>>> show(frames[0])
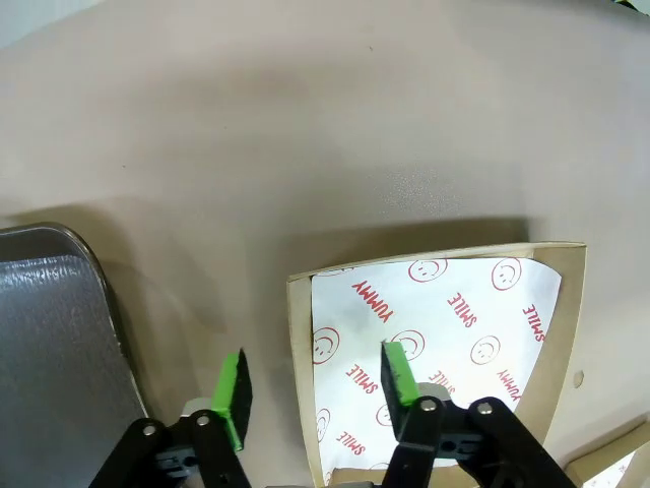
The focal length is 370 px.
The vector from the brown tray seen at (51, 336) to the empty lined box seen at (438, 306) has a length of 8 inches.
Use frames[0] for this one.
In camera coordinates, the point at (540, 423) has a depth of 7 inches.
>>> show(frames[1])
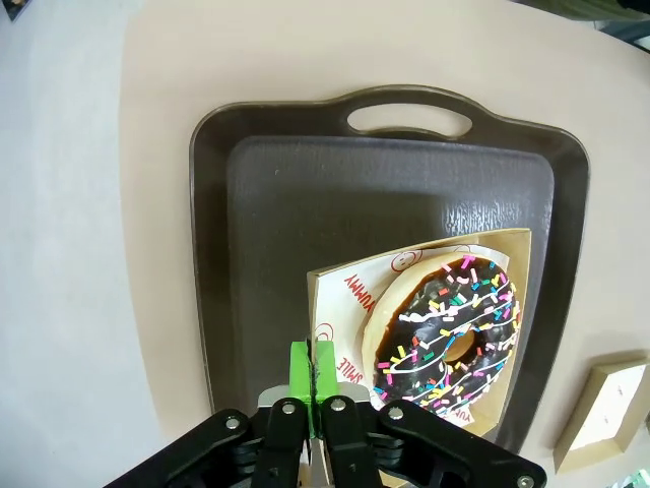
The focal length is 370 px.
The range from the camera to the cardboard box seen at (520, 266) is 7 inches.
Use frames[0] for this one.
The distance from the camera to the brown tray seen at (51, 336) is 6 inches.
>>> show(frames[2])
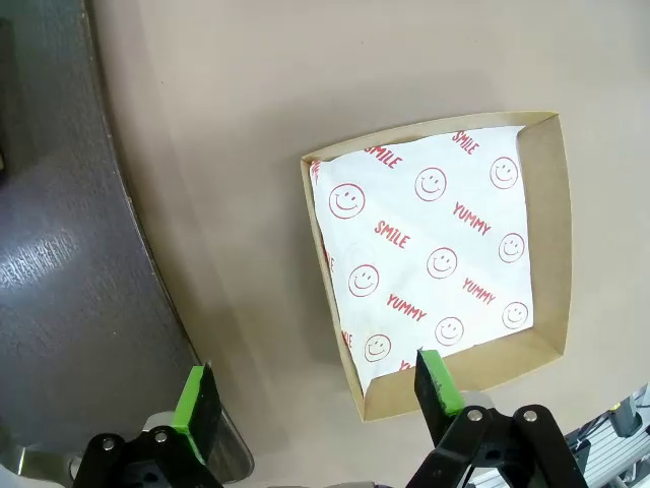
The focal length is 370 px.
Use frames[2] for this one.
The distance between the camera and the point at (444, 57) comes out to 7 inches.
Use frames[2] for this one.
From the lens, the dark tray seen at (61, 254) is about 7 inches away.
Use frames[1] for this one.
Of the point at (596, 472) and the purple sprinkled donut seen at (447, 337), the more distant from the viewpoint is the point at (596, 472).
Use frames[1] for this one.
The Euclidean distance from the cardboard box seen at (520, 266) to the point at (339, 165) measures 5 inches.
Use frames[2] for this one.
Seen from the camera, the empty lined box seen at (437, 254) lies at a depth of 8 inches.
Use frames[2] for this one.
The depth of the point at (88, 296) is 7 inches.
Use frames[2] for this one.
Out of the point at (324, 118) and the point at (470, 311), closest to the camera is the point at (324, 118).
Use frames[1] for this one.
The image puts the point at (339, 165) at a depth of 10 inches.
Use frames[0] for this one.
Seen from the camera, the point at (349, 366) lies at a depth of 7 inches.
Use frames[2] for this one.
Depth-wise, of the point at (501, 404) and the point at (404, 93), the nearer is the point at (404, 93).
